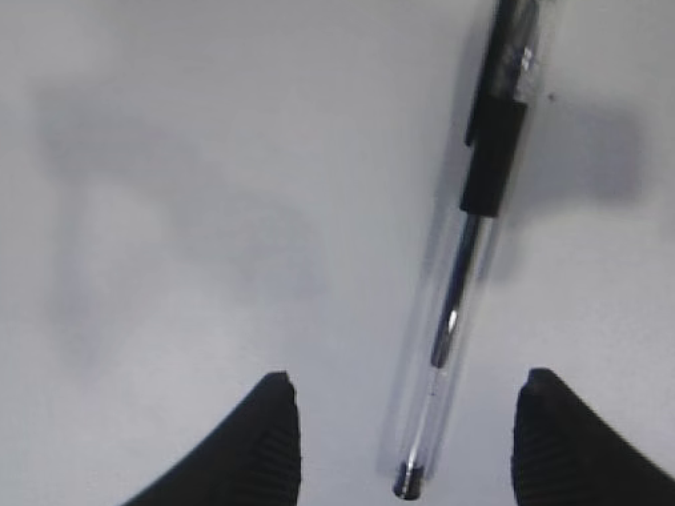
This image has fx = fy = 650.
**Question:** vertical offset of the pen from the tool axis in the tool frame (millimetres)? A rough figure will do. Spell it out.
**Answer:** up forty-three millimetres

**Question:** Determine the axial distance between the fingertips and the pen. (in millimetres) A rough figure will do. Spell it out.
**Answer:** sixty-six millimetres

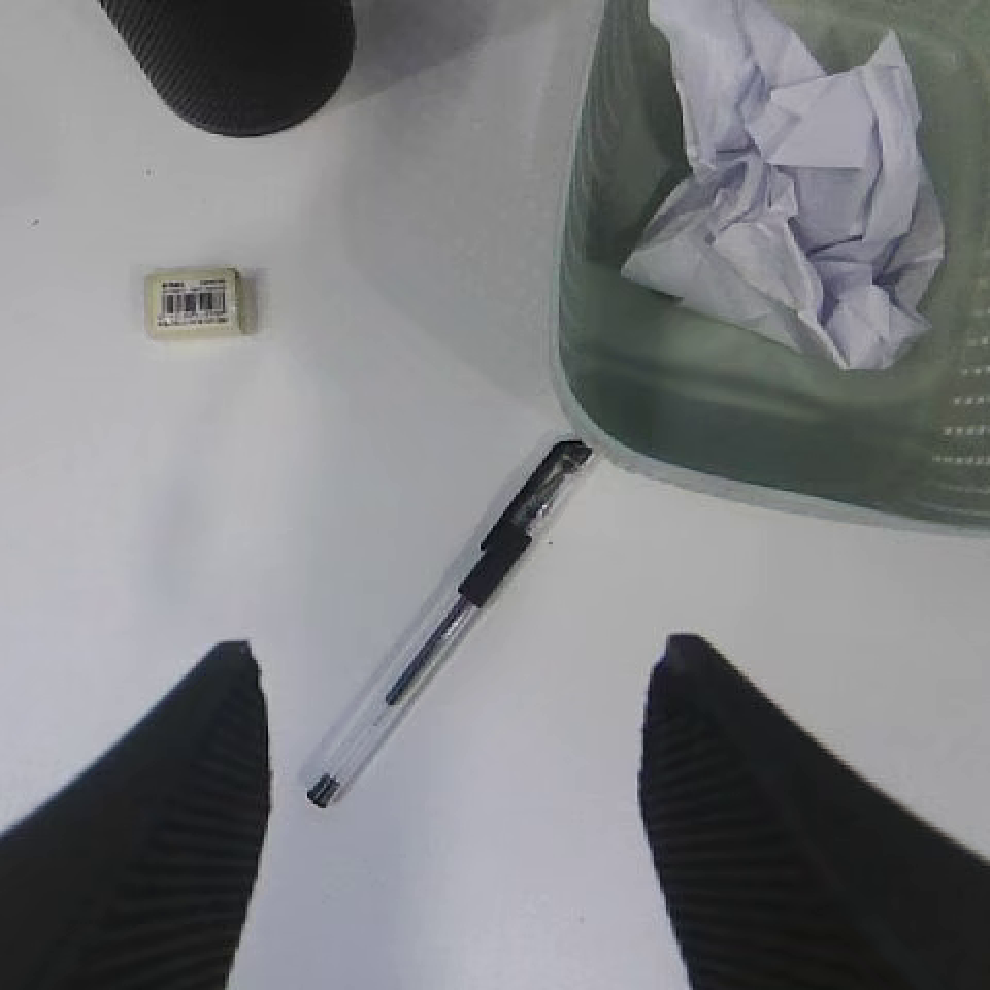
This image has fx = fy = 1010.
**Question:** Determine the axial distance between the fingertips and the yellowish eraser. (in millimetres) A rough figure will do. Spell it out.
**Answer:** two hundred forty-seven millimetres

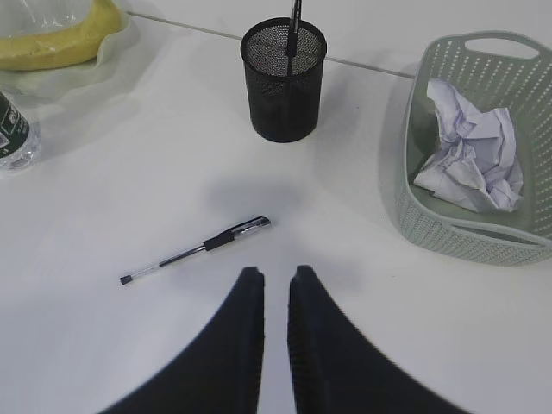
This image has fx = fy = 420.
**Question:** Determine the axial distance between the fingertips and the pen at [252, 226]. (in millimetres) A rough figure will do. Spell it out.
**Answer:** two hundred seventy millimetres

